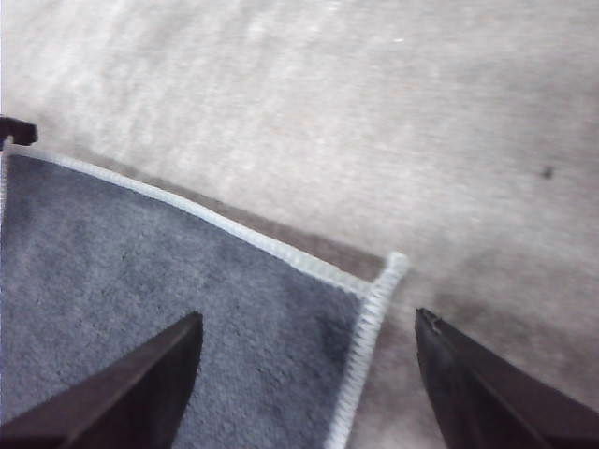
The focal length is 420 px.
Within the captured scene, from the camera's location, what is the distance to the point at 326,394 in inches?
5.55

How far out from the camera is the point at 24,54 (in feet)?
1.131

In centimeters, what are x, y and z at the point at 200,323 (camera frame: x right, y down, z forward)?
(-3.1, 2.9, 12.2)

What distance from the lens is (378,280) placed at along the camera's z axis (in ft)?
0.477

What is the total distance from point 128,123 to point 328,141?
13.4 centimetres

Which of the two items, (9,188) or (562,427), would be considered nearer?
(562,427)

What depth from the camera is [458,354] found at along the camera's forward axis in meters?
0.096

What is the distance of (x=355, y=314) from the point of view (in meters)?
0.145

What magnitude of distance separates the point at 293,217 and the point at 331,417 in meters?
0.074

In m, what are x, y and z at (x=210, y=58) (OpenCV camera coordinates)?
(-0.053, -0.089, 0.229)

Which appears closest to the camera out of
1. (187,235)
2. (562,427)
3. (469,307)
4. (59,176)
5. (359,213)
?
(562,427)

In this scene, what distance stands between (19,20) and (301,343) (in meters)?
0.409

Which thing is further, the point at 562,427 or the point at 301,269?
the point at 301,269

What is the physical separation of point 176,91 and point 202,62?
21mm

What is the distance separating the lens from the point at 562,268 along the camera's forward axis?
122 mm

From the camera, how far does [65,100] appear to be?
28.8 centimetres

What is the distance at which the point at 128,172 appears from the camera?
9.04 inches

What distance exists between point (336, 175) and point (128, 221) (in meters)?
0.115

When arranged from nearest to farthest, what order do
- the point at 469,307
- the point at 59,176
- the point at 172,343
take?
the point at 172,343
the point at 469,307
the point at 59,176

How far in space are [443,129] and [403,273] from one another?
0.054 meters

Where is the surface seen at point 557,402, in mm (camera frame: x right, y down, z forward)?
(45, 32, 76)

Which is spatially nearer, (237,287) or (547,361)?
(547,361)

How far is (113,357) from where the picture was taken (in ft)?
0.623
